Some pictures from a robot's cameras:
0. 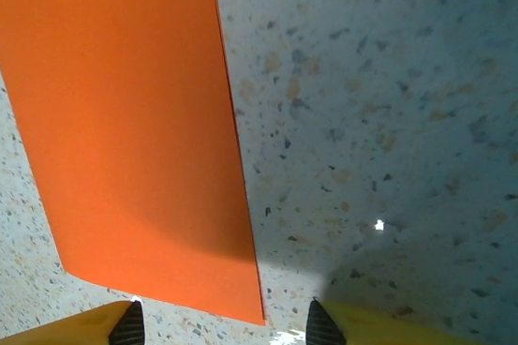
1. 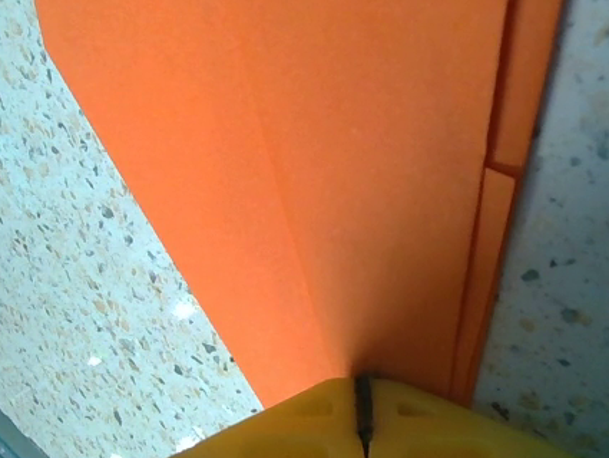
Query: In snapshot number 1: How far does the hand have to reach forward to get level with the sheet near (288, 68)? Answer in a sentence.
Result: Along where the gripper points, the separation between its tips and the sheet near (288, 68) is 0.7 centimeters.
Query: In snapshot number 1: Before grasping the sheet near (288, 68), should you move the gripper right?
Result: no
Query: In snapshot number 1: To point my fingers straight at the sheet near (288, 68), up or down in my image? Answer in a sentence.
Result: Going by the hand-eye camera, the hand must shift toward the sheet near (288, 68) up.
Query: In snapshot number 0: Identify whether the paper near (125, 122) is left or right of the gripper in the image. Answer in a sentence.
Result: To bring the tool in line with the paper near (125, 122), nudge it left.
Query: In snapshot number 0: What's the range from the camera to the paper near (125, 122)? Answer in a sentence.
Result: The range from the camera to the paper near (125, 122) is 10.9 centimeters.
